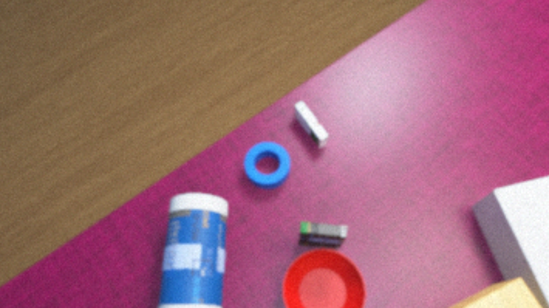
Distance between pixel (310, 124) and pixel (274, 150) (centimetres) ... 5
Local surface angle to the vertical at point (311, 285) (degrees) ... 89
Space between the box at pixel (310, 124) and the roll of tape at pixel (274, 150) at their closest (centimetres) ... 4
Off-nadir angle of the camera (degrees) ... 26
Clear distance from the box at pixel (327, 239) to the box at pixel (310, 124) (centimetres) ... 11
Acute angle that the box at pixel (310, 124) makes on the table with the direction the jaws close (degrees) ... 60
